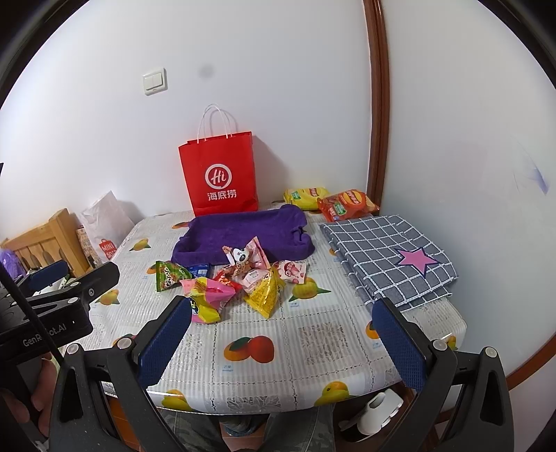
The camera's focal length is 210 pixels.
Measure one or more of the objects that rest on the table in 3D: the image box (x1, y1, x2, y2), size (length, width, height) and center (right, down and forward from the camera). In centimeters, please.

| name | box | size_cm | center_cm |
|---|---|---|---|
| yellow snack packet | [244, 267, 285, 319] | [7.5, 5.6, 5.8] | [-2.0, 12.6, 37.0] |

